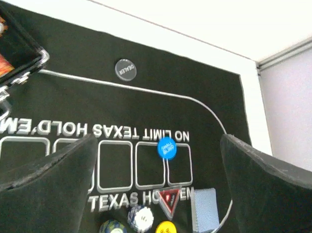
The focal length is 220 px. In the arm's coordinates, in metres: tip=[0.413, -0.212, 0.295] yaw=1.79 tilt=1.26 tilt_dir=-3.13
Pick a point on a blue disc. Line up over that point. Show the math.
Blue disc: at (166, 148)
Where the gripper would land: (72, 167)
Offset right in the picture ≈ 0.198 m
Offset up in the picture ≈ 0.051 m
Picture right, in the arm's axes = (cos(yaw), sin(yaw)) = (cos(1.79), sin(1.79)) = (-0.217, 0.976)
Picture up, in the arm's axes = (-sin(yaw), cos(yaw)) = (-0.976, -0.217)
Move = offset right × picture right + offset up × picture up = 0.198 × (-0.217, 0.976) + 0.051 × (-0.976, -0.217) = (-0.093, 0.182) m
Goal = tip + move = (0.413, -0.212) + (-0.093, 0.182) = (0.320, -0.030) m
Distance to move = √((-0.093)² + 0.182²) = 0.204 m
Already lined up (within 0.02 m)? 0.204 ≥ 0.02, so no
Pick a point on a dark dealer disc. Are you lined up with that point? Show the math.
Dark dealer disc: at (125, 70)
Where the gripper would land: (72, 167)
Offset right in the picture ≈ 0.089 m
Offset up in the picture ≈ 0.222 m
Picture right, in the arm's axes = (cos(yaw), sin(yaw)) = (cos(1.79), sin(1.79)) = (-0.217, 0.976)
Picture up, in the arm's axes = (-sin(yaw), cos(yaw)) = (-0.976, -0.217)
Move = offset right × picture right + offset up × picture up = 0.089 × (-0.217, 0.976) + 0.222 × (-0.976, -0.217) = (-0.236, 0.039) m
Goal = tip + move = (0.413, -0.212) + (-0.236, 0.039) = (0.177, -0.173) m
Distance to move = √((-0.236)² + 0.039²) = 0.239 m
Lined up (within 0.02 m)? 0.239 ≥ 0.02, so no
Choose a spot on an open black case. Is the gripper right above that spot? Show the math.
Open black case: at (7, 76)
Where the gripper would land: (72, 167)
Offset right in the picture ≈ -0.120 m
Offset up in the picture ≈ 0.130 m
Picture right, in the arm's axes = (cos(yaw), sin(yaw)) = (cos(1.79), sin(1.79)) = (-0.217, 0.976)
Picture up, in the arm's axes = (-sin(yaw), cos(yaw)) = (-0.976, -0.217)
Move = offset right × picture right + offset up × picture up = -0.120 × (-0.217, 0.976) + 0.130 × (-0.976, -0.217) = (-0.101, -0.145) m
Goal = tip + move = (0.413, -0.212) + (-0.101, -0.145) = (0.312, -0.357) m
Distance to move = √((-0.101)² + (-0.145)²) = 0.177 m
Lined up (within 0.02 m)? 0.177 ≥ 0.02, so no
